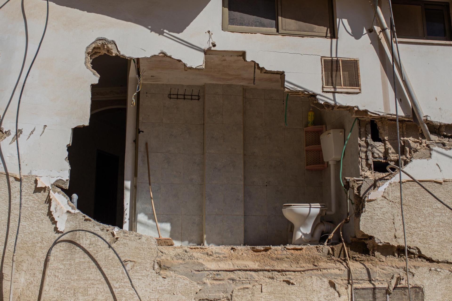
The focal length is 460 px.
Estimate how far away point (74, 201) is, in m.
5.508
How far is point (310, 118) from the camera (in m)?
7.828
